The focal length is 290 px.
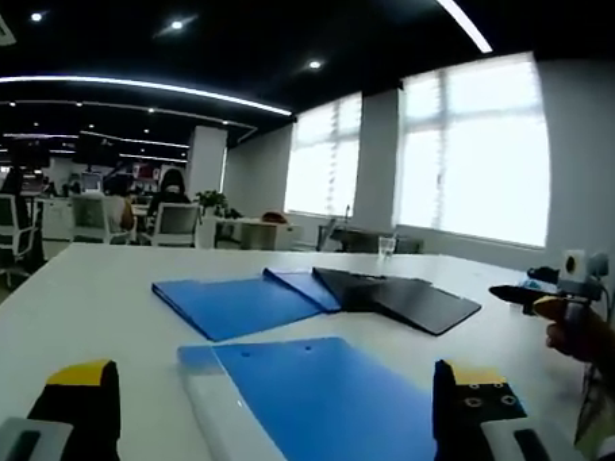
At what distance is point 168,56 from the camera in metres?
3.088

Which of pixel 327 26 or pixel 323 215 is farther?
pixel 323 215

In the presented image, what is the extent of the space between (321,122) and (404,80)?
6.151 ft

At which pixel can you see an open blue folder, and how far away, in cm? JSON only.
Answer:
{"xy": [235, 302], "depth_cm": 51.2}

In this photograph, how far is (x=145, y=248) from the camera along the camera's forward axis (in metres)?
0.935

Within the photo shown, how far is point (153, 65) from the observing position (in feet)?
10.733

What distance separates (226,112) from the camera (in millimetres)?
5652

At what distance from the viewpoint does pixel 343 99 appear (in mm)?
4139

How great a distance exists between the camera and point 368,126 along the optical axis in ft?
11.983

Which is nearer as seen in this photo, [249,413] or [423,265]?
[249,413]

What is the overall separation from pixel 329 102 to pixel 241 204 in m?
3.664

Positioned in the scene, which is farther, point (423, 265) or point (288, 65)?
point (288, 65)

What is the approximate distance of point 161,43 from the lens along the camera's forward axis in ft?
9.092

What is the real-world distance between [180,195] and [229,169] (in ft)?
14.442

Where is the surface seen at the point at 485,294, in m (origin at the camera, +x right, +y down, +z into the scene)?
(0.616, 0.212, 0.822)

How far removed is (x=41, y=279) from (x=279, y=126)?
6.051 metres

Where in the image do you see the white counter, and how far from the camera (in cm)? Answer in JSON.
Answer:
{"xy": [80, 295], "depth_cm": 39.4}

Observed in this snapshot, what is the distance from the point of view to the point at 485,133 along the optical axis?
2.219 metres

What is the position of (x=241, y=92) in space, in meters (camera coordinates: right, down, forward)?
(-1.109, -2.410, 4.469)
